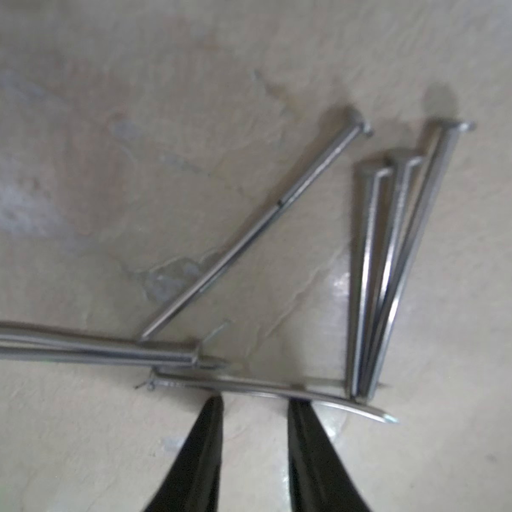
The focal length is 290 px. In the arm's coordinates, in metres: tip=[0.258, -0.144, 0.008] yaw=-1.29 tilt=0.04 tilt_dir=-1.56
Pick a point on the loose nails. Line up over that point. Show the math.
Loose nails: at (253, 231)
Where the gripper would land: (263, 412)
Error right in the image ≈ -0.003 m
Error up in the image ≈ 0.063 m
Image right, in the arm's axes = (cos(yaw), sin(yaw)) = (cos(-1.29), sin(-1.29)) = (0.277, -0.961)
Image up, in the arm's axes = (-sin(yaw), cos(yaw)) = (0.961, 0.277)
Move = error right × image right + error up × image up = -0.003 × (0.277, -0.961) + 0.063 × (0.961, 0.277) = (0.060, 0.020) m
New position = tip + move = (0.258, -0.144) + (0.060, 0.020) = (0.318, -0.124) m
Length of the move = √(0.060² + 0.020²) = 0.063 m
Lined up already (within 0.02 m)? 0.063 ≥ 0.02, so no
